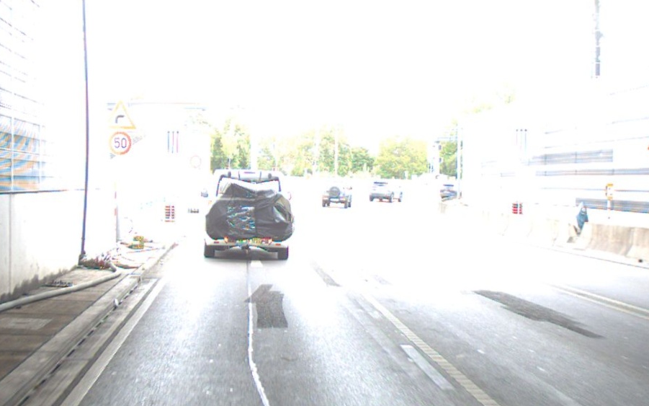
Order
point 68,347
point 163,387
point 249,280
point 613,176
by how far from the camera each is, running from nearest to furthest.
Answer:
point 163,387, point 68,347, point 249,280, point 613,176

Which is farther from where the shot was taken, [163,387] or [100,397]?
[163,387]

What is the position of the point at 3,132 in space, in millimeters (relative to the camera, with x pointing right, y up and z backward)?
(-3881, 816, -14015)

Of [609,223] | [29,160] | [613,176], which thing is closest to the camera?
[29,160]

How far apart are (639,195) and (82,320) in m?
24.1

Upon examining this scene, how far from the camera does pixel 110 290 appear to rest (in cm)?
1625

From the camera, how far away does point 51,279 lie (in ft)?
57.1

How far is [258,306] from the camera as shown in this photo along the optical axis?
15.2 meters

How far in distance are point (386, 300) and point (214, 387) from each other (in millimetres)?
7437

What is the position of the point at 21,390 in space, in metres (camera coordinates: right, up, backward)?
(-2.22, -1.31, -8.50)

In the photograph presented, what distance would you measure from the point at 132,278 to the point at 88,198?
322cm

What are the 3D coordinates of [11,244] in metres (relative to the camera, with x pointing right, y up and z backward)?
(-3.91, -0.50, -14.49)

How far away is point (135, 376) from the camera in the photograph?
31.0 ft

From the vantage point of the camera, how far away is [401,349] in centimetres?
1135

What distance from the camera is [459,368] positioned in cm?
1030

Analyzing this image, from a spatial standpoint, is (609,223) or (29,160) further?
(609,223)

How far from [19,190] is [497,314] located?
632 cm

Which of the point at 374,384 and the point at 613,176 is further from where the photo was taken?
the point at 613,176

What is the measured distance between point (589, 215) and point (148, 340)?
27.5 meters

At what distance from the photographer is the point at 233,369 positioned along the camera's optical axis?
10.0m

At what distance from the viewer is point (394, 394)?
8.92 meters

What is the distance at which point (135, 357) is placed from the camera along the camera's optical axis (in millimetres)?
10597

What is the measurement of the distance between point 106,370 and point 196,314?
170 inches
